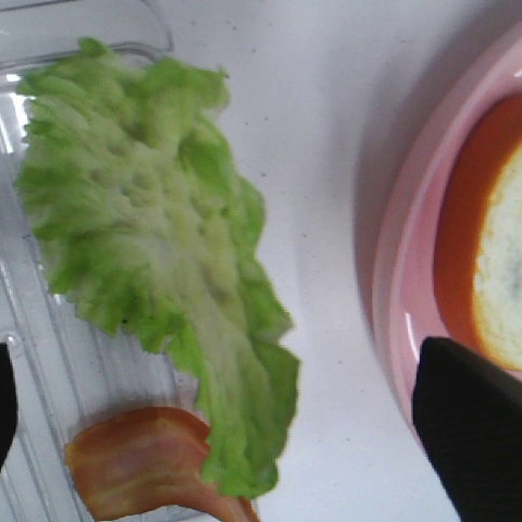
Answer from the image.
Going by the picture, should the lettuce be shifted left or right to make it more off-centre?
Answer:
left
Which is nearer to bumping into the bottom border of the picture: the bacon or the lettuce?
Answer:
the bacon
For someone standing in front of the camera and facing it, is the bacon to their right or left?
Answer:
right
